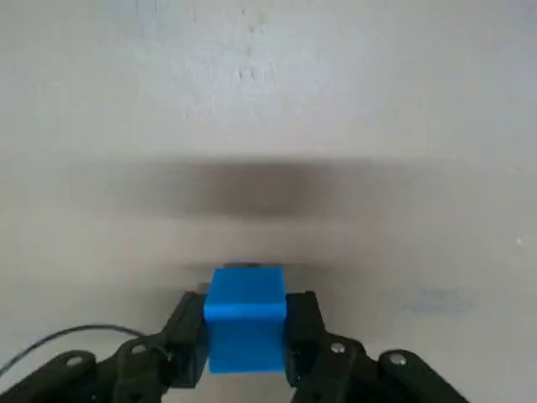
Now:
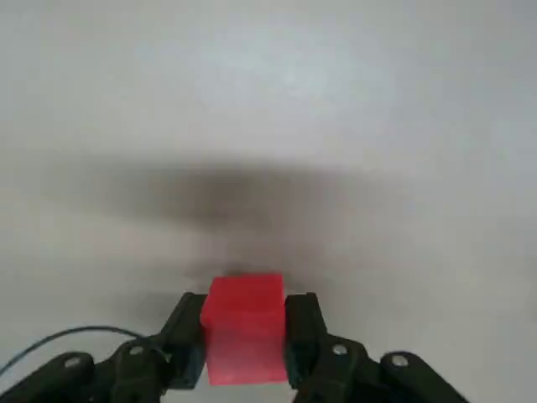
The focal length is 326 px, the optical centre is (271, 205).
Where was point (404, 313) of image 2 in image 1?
[27, 294]
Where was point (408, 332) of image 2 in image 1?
[39, 313]
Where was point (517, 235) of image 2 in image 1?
[112, 202]
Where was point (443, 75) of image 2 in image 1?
out of view
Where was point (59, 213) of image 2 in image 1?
out of view
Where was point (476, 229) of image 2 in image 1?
[65, 200]
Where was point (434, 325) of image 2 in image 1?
[63, 304]
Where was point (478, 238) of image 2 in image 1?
[72, 209]
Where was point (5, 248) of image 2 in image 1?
out of view
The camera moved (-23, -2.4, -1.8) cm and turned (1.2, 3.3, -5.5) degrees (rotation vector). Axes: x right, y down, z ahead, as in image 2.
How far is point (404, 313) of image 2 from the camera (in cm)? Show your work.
Match in image 1: (27, 294)
Lens distortion: small
With the camera's turn undone = (27, 294) rotated by (-1.2, -3.3, 5.5) degrees = (-13, 280)
Disparity in x = -13 - 404 = -417 px
Pixels from centre = -13 - 271 = -284 px
Depth = (focal length * move right - pixels from centre * move ahead) / disparity = (326 * (-23) - (-284) * (-1.8)) / (-417) = (-7498 - 511.2) / (-417) = -8009.2 / (-417) = 19.2 cm
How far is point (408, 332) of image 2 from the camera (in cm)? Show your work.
Match in image 1: (39, 313)
Lens distortion: small
With the camera's turn undone = (39, 313) rotated by (-1.2, -3.3, 5.5) degrees = (-3, 301)
Disparity in x = -3 - 408 = -411 px
Pixels from centre = -3 - 271 = -274 px
Depth = (focal length * move right - pixels from centre * move ahead) / disparity = (326 * (-23) - (-274) * (-1.8)) / (-411) = (-7498 - 493.2) / (-411) = -7991.2 / (-411) = 19.4 cm
